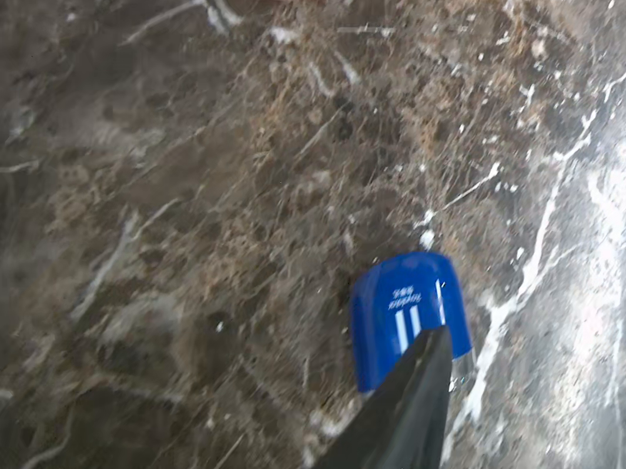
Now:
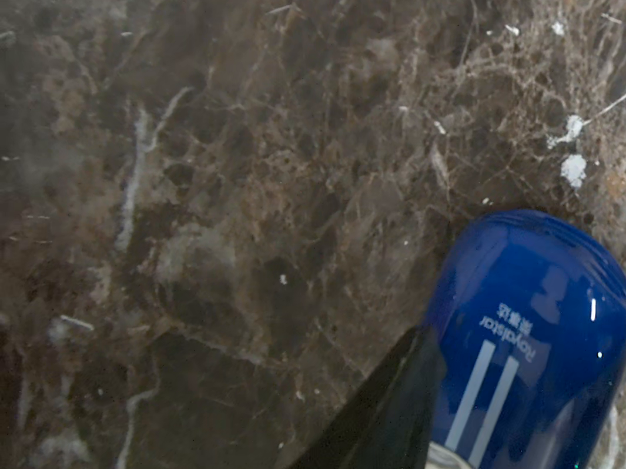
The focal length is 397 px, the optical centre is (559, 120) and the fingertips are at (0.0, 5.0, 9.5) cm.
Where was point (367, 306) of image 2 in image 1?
[283, 339]
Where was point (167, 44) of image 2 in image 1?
[171, 172]
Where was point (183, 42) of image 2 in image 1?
[185, 171]
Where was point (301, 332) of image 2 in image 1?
[225, 367]
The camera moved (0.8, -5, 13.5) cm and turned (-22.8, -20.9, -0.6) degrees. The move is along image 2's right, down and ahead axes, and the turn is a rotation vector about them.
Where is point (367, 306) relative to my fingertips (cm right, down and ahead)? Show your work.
Same point in image 1: (283, 339)
Lens distortion: small
Without the rotation = (283, 339) rotated by (22.8, 20.9, 0.6) degrees = (478, 143)
Disparity in y = 143 - 306 = -163 px
Pixels from centre = 143 - 120 = 23 px
Depth = (focal length × move down - pixels from centre × move ahead) / disparity = (397 × (-5) - 23 × 13.5) / (-163) = (-1985 - 310.5) / (-163) = -2295.5 / (-163) = 14.1 cm
Right of the camera ≈ -6.8 cm
Down from the camera ≈ 6.1 cm
Offset = (right, down, depth) - fingertips = (-6.8, 6.1, 14.1) - (0.0, 5.0, 9.5) = (-6.8, 1.1, 4.6) cm
Is that point where the fingertips would close? no
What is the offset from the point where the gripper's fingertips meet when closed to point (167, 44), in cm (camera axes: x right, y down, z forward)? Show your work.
Same point in image 1: (171, 172)
Lens distortion: small
Without the rotation = (171, 172) rotated by (22.8, 20.9, 0.6) degrees = (382, 13)
Disparity in x = 382 - 167 = 215 px
Pixels from centre = 382 - 559 = -177 px
Depth = (focal length × move right - pixels from centre × move ahead) / disparity = (397 × 0.8 - (-177) × 13.5) / 215 = (317.6 - (-2389.5)) / 215 = 2707.1 / 215 = 12.6 cm
Right of the camera = (x - centre x) × depth / focal length = (167 - 559) × 12.6 / 397 = -12.4 cm
Down from the camera = (y - centre y) × depth / focal length = (44 - 120) × 12.6 / 397 = -2.4 cm
Offset = (right, down, depth) - fingertips = (-12.4, -2.4, 12.6) - (0.0, 5.0, 9.5) = (-12.4, -7.4, 3.1) cm
Is that point where the fingertips would close? no
